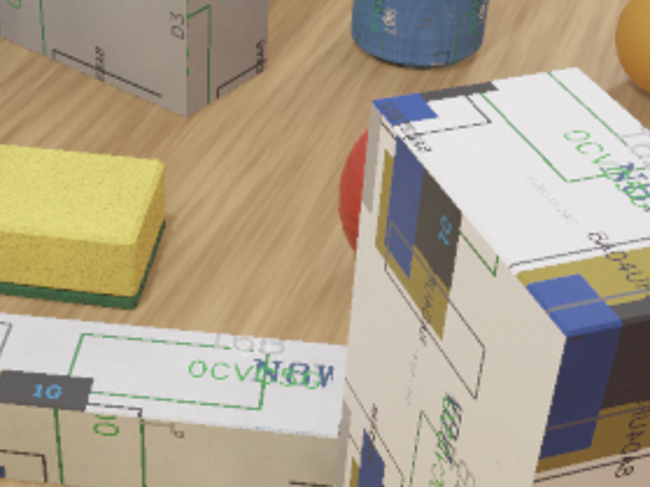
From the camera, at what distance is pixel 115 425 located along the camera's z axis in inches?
15.99

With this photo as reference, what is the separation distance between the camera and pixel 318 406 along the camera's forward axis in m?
0.41

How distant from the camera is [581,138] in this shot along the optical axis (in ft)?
0.99

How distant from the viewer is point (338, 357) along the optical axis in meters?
0.43

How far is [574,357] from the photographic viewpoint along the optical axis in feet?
0.82

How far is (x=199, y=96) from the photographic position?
0.62 metres

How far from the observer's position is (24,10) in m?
0.66

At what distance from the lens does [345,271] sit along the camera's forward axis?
532mm
